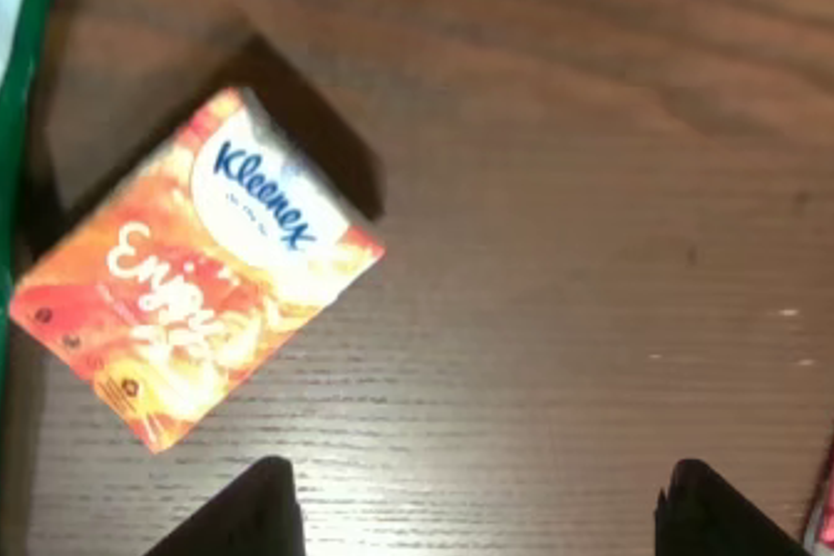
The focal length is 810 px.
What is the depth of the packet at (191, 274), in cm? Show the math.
True span ≈ 7.1 cm
Endpoints: (84, 378), (308, 164)
Apparent span = √((308 − 84)² + (378 − 164)²) = 310 px
Depth = focal length × true span ÷ apparent span = 810 × 7.1 ÷ 310 = 18.6 cm
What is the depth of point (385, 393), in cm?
22.6
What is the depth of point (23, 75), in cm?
17.2
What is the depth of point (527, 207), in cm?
22.4
